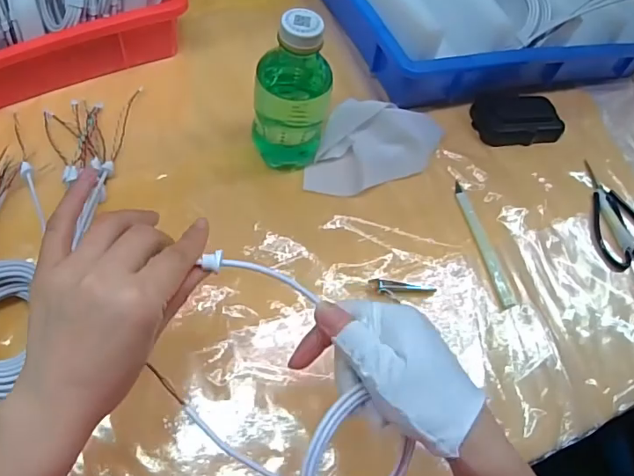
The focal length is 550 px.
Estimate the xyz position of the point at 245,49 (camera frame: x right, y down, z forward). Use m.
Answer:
(-0.064, -0.193, 0.534)

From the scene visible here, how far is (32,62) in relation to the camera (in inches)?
17.26

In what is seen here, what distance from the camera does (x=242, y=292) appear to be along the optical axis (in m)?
0.422

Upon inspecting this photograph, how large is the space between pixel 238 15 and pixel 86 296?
1.406 feet

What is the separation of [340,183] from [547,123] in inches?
10.12

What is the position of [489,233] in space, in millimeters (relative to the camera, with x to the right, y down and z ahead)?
(159, -8, 479)

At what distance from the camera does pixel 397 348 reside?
0.950 feet

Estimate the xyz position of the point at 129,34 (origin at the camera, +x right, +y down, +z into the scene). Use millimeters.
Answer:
(-164, -196, 466)

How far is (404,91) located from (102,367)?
388 millimetres

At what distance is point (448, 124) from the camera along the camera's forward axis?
527 millimetres

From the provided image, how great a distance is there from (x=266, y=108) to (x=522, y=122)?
28.2 cm

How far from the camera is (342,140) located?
47.6 centimetres

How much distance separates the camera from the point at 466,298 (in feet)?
1.471

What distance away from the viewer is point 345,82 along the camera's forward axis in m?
0.540

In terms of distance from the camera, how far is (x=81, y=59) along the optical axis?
46.4cm

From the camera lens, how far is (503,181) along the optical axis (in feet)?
1.661
